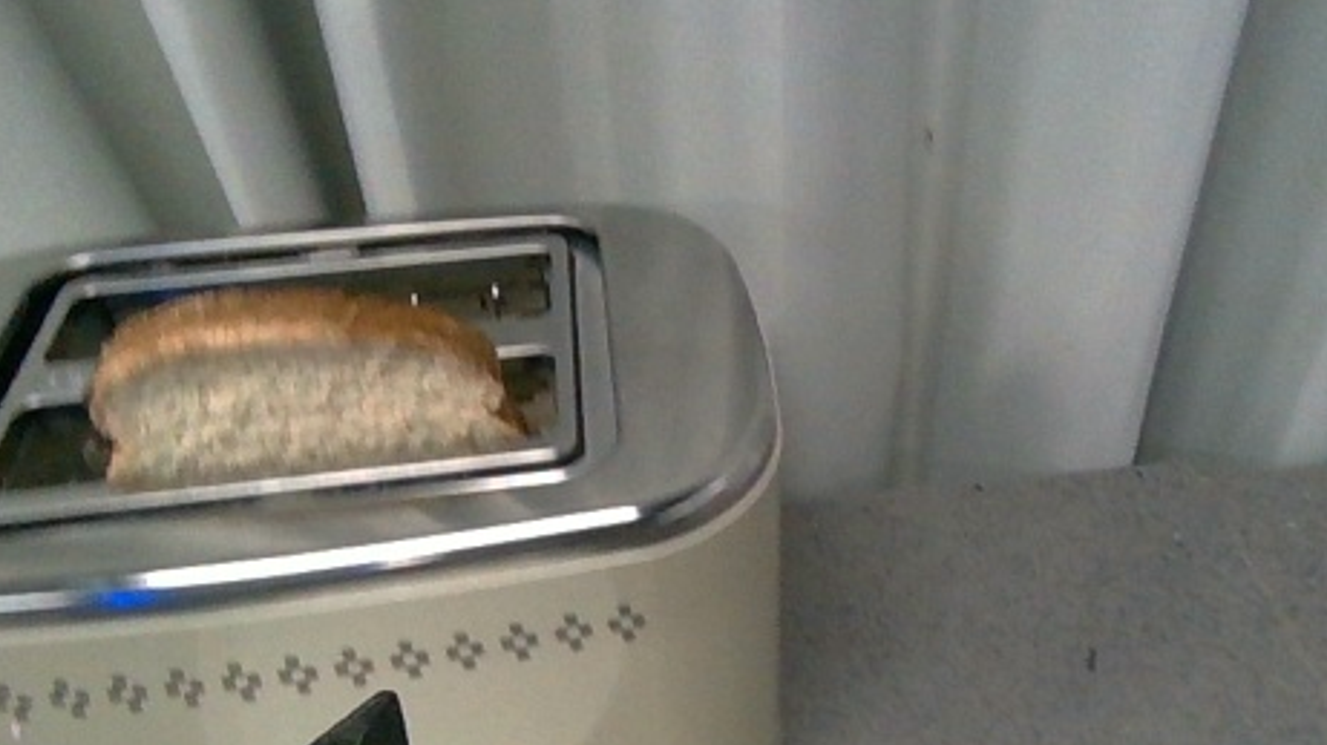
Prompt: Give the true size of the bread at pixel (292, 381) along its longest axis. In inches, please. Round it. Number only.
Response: 4

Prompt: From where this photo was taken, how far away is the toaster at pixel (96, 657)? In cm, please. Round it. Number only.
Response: 27

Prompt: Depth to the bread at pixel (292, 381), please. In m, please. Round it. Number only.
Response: 0.26

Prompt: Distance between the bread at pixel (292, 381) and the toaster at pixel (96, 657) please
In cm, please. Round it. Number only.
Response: 8

